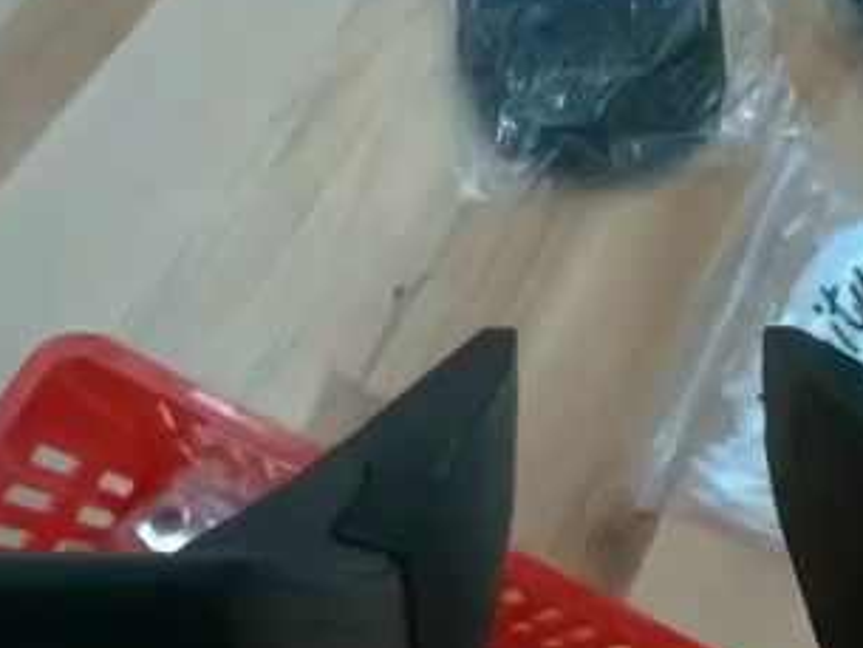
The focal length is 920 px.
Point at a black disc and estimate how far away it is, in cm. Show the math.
Location: (592, 55)
Endpoints: (459, 28), (720, 28)
Apparent span = 720 - 459 = 261 px
Physical span ≈ 7.3 cm
Distance from the camera = focal length · physical span / apparent span = 920 · 7.3 / 261 = 25.7 cm
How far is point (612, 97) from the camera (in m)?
0.24
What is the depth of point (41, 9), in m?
0.23
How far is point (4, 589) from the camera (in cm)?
3.4
